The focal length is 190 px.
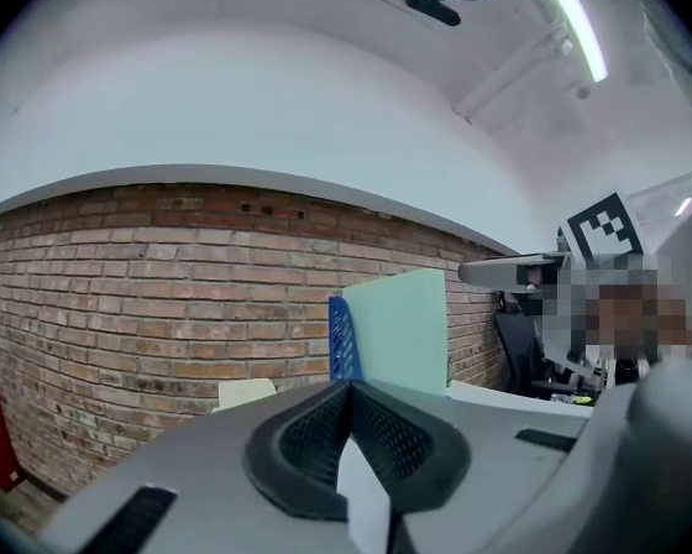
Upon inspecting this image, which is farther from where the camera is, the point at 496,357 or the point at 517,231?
the point at 517,231

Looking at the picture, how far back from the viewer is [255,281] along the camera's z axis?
0.544 meters

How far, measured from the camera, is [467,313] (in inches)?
35.89

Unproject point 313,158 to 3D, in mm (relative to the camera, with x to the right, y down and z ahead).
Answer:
(-105, -377, 541)

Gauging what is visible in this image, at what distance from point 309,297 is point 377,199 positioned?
420 millimetres

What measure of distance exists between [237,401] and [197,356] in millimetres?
256

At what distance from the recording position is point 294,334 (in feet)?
1.828

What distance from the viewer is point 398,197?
655 millimetres

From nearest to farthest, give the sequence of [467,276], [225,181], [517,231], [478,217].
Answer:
[467,276], [225,181], [478,217], [517,231]

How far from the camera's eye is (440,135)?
3.042 feet

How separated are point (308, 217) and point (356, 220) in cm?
19.2

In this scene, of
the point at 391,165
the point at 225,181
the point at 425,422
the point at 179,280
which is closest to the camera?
the point at 425,422

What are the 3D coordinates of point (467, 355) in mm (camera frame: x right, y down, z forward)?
(666, 424, 857)

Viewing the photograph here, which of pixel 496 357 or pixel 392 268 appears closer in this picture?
pixel 392 268

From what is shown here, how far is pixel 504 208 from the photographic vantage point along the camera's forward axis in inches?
44.72

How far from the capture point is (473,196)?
3.031 feet

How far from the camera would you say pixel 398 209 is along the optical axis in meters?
0.711

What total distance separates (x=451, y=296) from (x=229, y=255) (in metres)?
0.983

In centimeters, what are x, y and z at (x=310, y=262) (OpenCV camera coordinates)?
(-11.9, -4.9, 62.5)

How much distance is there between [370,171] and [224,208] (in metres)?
0.516

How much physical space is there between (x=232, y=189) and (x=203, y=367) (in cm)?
57.8

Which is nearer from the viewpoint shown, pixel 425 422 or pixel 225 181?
pixel 425 422

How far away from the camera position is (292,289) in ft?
1.915
